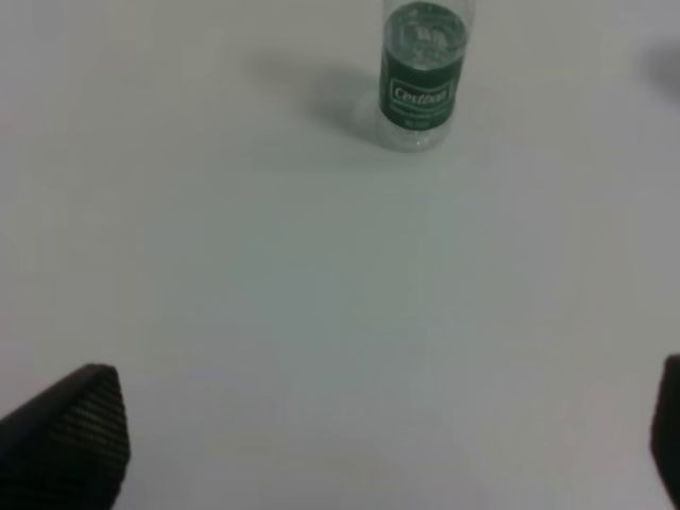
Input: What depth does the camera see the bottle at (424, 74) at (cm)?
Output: 40.0 centimetres from the camera.
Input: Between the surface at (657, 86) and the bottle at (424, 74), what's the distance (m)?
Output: About 0.209 metres.
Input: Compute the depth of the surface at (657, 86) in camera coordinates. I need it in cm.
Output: Around 49.2 centimetres.
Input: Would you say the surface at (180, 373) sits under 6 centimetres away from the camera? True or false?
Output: False
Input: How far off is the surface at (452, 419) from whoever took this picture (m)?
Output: Around 0.358 metres.
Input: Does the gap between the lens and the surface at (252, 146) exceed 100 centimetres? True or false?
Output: False
